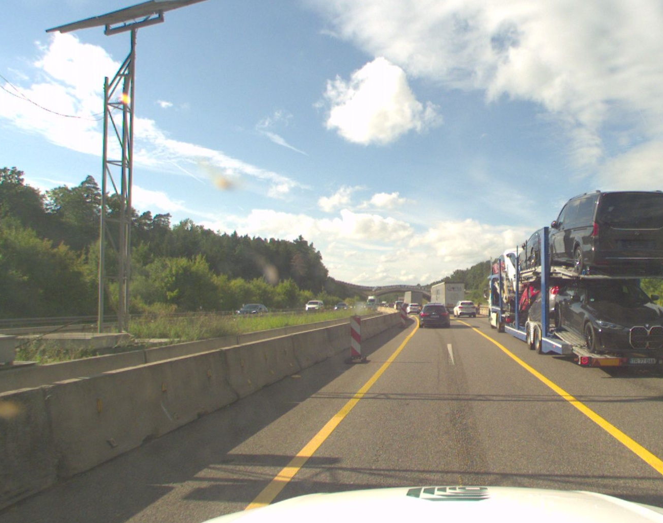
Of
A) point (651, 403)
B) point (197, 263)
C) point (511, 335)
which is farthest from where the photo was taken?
point (197, 263)

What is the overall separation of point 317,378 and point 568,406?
522 cm

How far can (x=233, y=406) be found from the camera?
7.72m

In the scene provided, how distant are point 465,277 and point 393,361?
50.3 metres

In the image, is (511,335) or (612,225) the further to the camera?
(511,335)

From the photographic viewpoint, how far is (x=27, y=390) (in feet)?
21.4

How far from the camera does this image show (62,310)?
3781cm

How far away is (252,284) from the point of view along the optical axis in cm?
7810

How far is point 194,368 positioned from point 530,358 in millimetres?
8418

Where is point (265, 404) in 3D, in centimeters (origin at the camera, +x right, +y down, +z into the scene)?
(-93, 215, 777)

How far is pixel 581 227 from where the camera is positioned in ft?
32.8

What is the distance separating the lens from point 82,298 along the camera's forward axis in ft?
132

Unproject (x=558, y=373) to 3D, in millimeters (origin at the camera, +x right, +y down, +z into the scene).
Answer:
(4664, 2272, 9362)

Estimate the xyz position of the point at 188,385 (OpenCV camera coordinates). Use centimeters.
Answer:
(-184, 167, 716)

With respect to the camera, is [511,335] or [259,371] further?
[511,335]

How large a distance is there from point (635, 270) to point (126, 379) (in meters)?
9.99

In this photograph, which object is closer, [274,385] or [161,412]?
[161,412]

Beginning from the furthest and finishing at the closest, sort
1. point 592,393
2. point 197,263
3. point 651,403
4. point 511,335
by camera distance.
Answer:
point 197,263 > point 511,335 > point 592,393 > point 651,403

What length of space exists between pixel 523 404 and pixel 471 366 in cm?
443

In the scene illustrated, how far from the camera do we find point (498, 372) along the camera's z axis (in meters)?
9.93

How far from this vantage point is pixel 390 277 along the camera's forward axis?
13059 mm

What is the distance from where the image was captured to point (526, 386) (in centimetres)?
818

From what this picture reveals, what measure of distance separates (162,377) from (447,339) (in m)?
14.6
